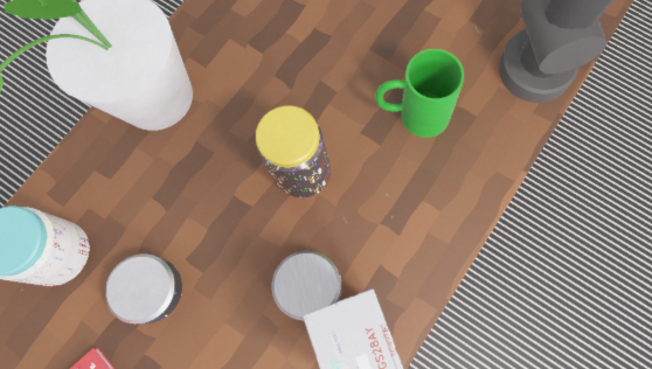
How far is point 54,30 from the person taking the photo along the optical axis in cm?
62.7

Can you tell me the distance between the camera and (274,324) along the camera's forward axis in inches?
24.91

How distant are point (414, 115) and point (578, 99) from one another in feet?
3.50

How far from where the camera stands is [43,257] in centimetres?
59.9

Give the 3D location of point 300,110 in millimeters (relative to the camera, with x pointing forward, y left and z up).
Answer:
(563, 26, 83)

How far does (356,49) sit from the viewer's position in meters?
0.73

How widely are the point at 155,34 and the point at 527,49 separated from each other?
464 millimetres

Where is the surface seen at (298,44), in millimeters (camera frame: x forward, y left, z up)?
(745, 38, 205)

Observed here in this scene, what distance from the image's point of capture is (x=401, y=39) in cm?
73.3

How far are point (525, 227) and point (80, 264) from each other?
3.686ft

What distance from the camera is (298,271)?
61.4 centimetres

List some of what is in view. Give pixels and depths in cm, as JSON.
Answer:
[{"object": "can", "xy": [305, 284], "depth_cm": 60.8}, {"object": "mug", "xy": [429, 82], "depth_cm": 67.0}]

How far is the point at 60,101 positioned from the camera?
5.295ft

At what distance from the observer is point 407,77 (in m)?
0.59
